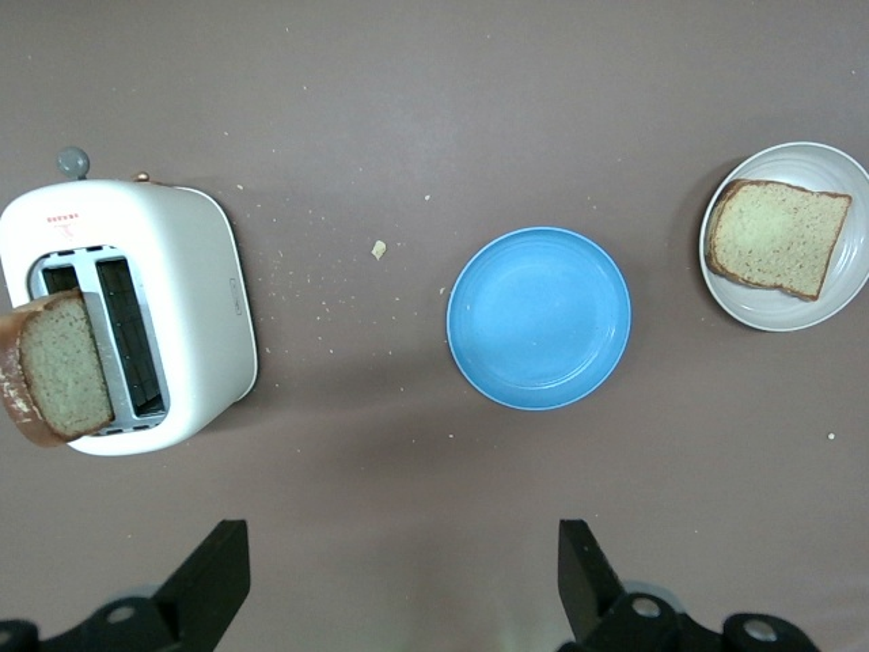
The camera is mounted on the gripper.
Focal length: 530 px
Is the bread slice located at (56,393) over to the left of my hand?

yes

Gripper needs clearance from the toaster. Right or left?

right

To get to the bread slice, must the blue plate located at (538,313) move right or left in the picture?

left

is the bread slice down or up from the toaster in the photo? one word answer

down

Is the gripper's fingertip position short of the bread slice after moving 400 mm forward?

no

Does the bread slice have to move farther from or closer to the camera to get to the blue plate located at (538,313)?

farther

